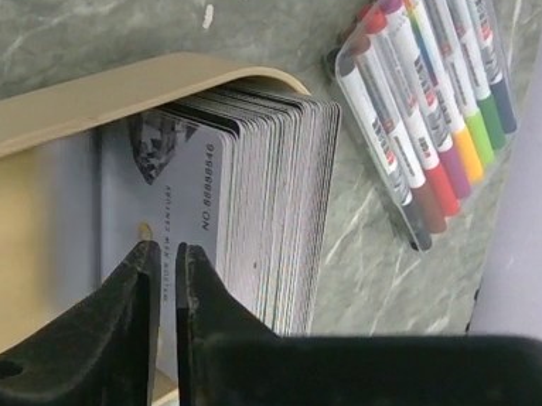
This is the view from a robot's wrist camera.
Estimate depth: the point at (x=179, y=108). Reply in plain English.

0.168m.

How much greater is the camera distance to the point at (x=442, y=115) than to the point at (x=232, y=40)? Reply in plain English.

The gap is 0.091m.

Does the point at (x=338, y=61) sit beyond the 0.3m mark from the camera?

No.

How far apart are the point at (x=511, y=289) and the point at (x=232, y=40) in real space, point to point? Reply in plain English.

It comes to 0.369m.

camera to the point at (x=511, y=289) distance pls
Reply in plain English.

Roughly 0.508m.

